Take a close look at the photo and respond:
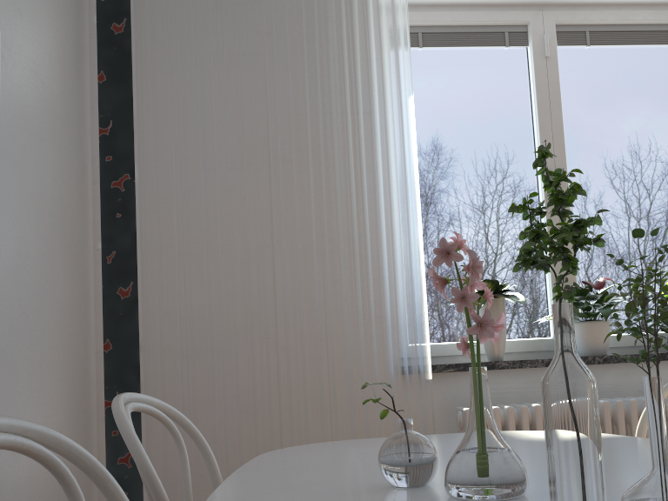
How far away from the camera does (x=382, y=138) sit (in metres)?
2.88

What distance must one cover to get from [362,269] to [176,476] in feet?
3.21

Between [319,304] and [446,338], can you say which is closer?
[319,304]

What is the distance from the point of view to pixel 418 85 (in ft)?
10.8

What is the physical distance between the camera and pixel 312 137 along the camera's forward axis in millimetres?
2858

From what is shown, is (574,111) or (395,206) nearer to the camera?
(395,206)

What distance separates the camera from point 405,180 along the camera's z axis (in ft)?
9.48

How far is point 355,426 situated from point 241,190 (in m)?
0.95

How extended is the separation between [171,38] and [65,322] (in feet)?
3.75

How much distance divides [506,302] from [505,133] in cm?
72

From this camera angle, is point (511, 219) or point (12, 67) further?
point (511, 219)

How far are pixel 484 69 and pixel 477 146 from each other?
34 cm

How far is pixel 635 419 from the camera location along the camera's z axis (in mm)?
2678

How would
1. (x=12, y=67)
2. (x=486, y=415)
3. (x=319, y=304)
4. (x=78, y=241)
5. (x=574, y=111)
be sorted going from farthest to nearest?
(x=574, y=111)
(x=319, y=304)
(x=78, y=241)
(x=12, y=67)
(x=486, y=415)

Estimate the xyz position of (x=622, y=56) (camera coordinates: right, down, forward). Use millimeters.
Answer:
(1257, -846, 3408)

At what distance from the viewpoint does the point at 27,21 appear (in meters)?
2.10

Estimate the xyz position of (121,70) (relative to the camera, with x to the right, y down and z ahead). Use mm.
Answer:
(-800, -677, 2933)

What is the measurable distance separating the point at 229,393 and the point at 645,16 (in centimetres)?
241

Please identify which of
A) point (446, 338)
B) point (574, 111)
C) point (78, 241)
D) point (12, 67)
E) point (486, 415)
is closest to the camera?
point (486, 415)

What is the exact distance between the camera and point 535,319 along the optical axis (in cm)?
319

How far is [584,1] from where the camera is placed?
336 cm

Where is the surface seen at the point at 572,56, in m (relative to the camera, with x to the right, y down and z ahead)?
(1.03, -0.84, 3.39)

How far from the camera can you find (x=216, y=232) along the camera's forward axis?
9.16 feet
